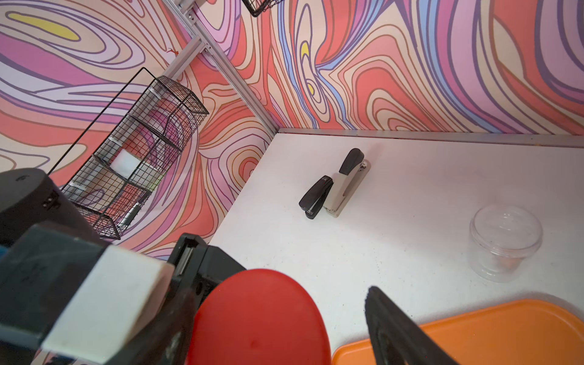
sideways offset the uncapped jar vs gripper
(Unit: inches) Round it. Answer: right 9
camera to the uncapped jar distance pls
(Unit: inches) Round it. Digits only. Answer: 9
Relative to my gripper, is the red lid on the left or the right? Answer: left
